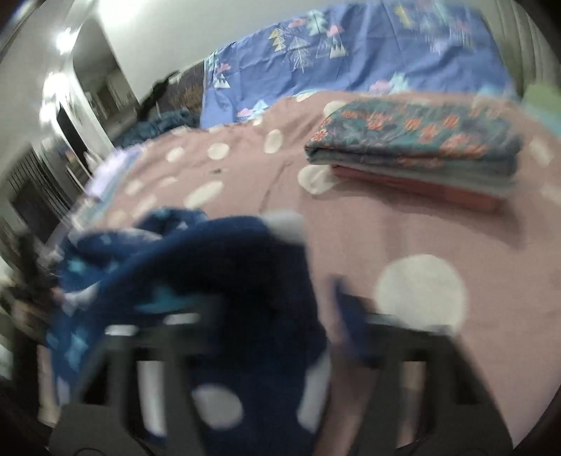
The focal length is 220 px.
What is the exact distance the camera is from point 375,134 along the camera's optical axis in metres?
0.182

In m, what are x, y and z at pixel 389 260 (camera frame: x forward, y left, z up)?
(0.148, -0.083, -0.028)

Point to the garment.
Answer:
[210, 252]

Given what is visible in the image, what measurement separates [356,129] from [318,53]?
0.795 metres

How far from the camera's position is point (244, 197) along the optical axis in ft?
0.942

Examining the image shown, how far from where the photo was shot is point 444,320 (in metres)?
0.101

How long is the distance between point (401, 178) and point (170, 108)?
4.717 ft

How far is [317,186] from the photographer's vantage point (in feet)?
0.790

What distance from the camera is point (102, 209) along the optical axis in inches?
24.31

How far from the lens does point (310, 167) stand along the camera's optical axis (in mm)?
274

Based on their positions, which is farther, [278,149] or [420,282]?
[278,149]

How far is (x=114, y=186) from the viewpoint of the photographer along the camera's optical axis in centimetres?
67.7

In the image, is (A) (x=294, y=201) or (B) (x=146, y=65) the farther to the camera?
(B) (x=146, y=65)

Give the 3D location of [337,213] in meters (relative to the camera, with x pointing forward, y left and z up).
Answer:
(0.201, -0.054, 0.010)

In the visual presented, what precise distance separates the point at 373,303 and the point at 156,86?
159.4cm

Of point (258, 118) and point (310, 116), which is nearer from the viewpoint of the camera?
point (310, 116)

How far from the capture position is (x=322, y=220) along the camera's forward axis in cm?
20.2

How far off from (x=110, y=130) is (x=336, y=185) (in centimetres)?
384.4
